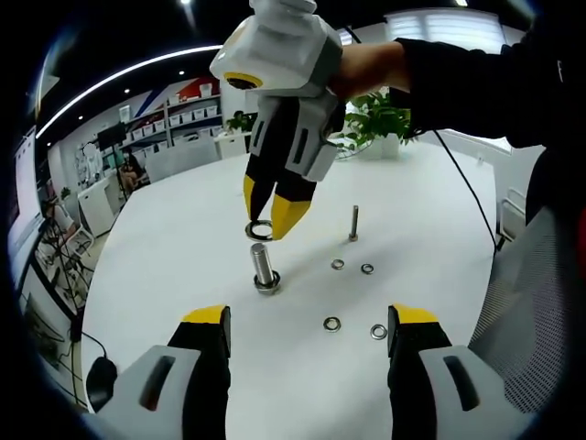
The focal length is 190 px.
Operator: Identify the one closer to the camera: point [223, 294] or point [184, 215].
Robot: point [223, 294]
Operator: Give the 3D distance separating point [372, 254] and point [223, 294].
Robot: approximately 222 mm
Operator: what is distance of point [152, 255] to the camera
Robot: approximately 295 mm
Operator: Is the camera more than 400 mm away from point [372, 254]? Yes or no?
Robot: no
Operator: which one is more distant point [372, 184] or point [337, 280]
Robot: point [372, 184]
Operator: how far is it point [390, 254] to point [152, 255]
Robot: approximately 436 mm
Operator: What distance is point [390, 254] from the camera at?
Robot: approximately 280 mm
